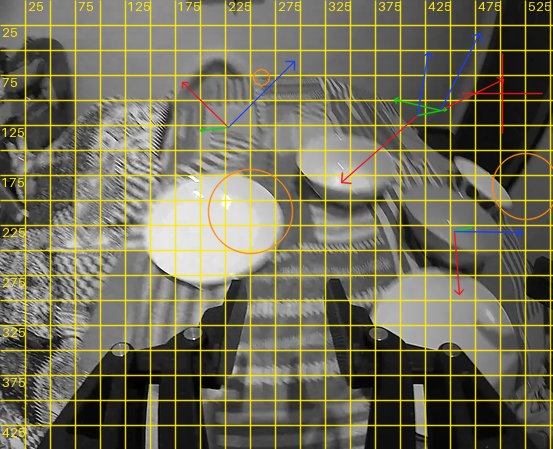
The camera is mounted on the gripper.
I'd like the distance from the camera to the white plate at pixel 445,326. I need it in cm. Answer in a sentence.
It's 21.3 cm away.
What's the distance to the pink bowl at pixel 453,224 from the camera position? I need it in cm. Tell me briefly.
30.9 cm from the camera.
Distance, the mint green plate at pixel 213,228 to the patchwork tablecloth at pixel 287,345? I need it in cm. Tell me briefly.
Around 17.9 cm, point to point.
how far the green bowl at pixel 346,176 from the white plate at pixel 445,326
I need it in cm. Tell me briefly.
About 27.5 cm, straight-line.
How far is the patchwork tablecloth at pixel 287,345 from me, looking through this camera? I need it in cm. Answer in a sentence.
It's roughly 22.4 cm from the lens.
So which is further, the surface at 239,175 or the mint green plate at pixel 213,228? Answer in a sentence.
I think the surface at 239,175.
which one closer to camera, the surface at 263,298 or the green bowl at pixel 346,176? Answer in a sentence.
The surface at 263,298 is closest.
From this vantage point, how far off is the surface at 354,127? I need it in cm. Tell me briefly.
About 54.1 cm.
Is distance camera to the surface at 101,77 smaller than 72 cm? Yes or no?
no
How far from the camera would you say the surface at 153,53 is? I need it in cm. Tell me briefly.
Maybe 100.2 cm.
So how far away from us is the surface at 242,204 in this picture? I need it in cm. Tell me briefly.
Roughly 35.4 cm.
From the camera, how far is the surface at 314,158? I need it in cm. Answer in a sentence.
It's roughly 38.3 cm from the lens.
